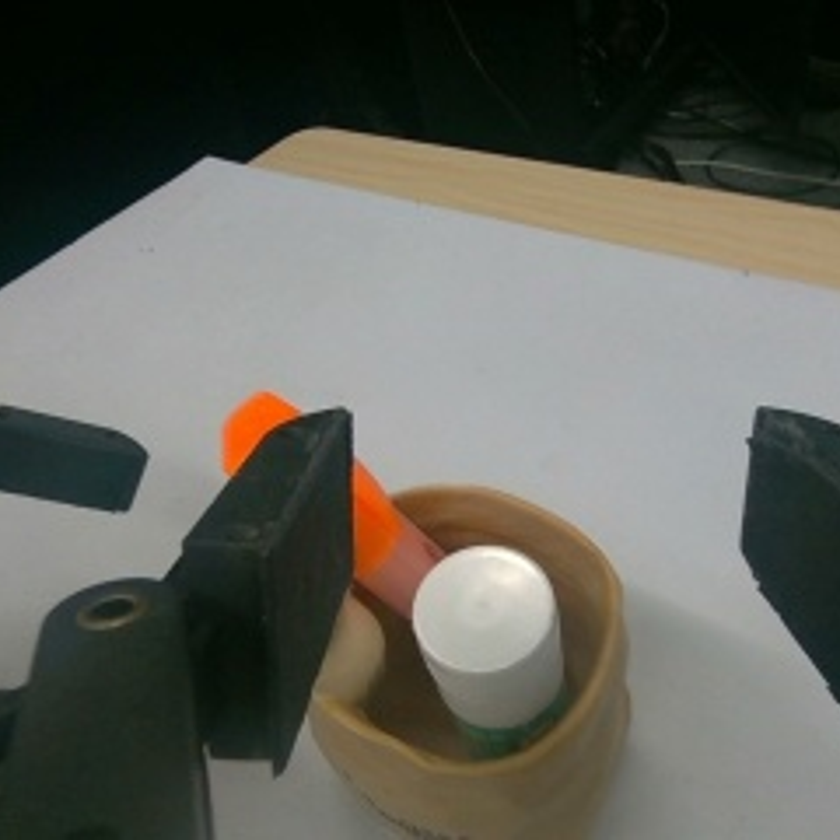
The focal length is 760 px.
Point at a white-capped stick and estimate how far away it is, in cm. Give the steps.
Position in the image: (488, 628)
Edges: (463, 552), (522, 728)
Size in pixels = √((522 - 463)² + (728 - 552)²) = 186 px
Real size ≈ 3.4 cm
Distance from the camera = focal length · real size / size in pixels = 760 · 3.4 / 186 = 13.9 cm
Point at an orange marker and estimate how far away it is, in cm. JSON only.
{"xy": [376, 540], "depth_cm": 16.0}
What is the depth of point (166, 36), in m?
1.19
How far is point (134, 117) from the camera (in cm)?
117.2
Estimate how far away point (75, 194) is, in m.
1.11
